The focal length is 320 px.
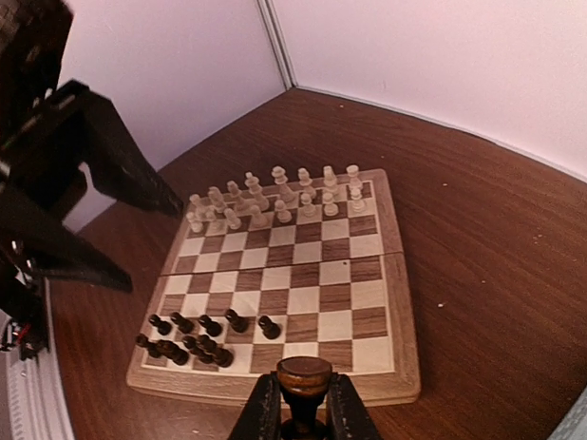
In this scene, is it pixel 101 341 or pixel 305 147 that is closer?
pixel 101 341

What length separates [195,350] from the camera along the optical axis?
0.263 metres

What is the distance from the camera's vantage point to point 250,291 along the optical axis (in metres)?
0.328

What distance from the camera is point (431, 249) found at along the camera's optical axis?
33.2 centimetres

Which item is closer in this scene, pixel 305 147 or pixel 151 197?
pixel 151 197

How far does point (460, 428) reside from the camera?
0.199m

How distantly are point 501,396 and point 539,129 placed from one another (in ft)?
1.252

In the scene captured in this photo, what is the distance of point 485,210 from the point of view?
1.131 feet

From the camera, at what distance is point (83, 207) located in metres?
0.580

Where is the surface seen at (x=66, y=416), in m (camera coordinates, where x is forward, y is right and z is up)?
(0.282, -0.286, -0.247)

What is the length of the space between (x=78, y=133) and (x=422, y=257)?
0.328 meters

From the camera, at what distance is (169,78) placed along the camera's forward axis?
24.65 inches

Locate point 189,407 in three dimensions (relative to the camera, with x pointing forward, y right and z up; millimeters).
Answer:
(273, -104, -187)

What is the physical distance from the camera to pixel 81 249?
0.396ft

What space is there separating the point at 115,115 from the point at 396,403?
287mm

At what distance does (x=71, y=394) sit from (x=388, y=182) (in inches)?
20.21

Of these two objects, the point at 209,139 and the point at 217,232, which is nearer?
the point at 217,232

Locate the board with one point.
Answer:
(400,306)
